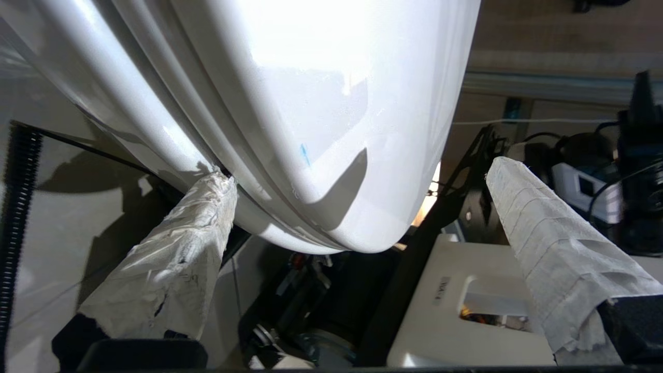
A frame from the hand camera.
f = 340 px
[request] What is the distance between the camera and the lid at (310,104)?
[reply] ~10.5 centimeters
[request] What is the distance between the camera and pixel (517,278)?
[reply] ~36.3 centimeters
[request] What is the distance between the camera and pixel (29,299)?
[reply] ~44.0 centimeters
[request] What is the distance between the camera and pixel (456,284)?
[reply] ~38.0 centimeters
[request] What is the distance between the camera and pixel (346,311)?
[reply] ~44.0 centimeters
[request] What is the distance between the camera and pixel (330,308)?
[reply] ~45.2 centimeters
